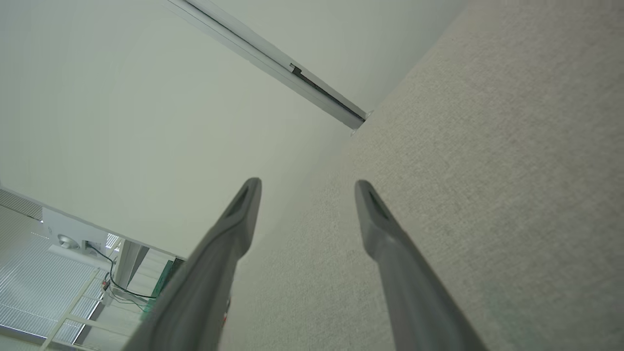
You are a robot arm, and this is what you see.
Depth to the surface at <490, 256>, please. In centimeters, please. 14.8 cm.
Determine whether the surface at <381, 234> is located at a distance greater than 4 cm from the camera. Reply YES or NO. YES
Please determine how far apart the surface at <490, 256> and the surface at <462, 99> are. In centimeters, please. I'd say 15.5 cm.
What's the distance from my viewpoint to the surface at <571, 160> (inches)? About 5.3 in.
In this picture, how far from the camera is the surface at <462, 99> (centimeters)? About 23.2 cm.
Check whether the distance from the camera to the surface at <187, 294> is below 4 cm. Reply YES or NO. NO
